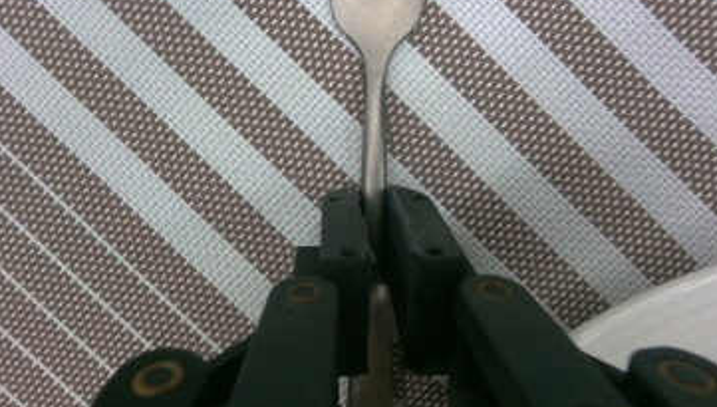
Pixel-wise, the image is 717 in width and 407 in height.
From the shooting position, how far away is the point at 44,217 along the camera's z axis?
0.11 meters

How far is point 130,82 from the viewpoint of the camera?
107 mm

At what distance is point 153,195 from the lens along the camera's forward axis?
0.11 meters

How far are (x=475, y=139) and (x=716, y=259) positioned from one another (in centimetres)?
6.9

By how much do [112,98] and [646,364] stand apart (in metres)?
0.12

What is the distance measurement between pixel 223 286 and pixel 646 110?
0.384 ft

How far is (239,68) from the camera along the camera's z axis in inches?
4.23

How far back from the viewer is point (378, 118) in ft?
0.35

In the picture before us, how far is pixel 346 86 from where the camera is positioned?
0.11 metres

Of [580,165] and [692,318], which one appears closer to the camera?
[692,318]

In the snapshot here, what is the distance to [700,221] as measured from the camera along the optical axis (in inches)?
4.45

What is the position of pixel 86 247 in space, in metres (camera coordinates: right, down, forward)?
(-0.073, 0.012, 0.111)

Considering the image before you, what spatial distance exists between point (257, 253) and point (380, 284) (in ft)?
0.12

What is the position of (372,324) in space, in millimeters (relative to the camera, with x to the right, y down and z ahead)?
(3, 27, 96)

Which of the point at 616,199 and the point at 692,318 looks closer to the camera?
the point at 692,318

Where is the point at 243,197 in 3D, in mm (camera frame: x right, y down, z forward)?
(-30, -2, 111)

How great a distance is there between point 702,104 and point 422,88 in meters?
0.07

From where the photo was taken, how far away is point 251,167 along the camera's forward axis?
11.0cm

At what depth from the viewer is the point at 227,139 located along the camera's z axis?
10.9 cm

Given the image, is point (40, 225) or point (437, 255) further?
point (40, 225)
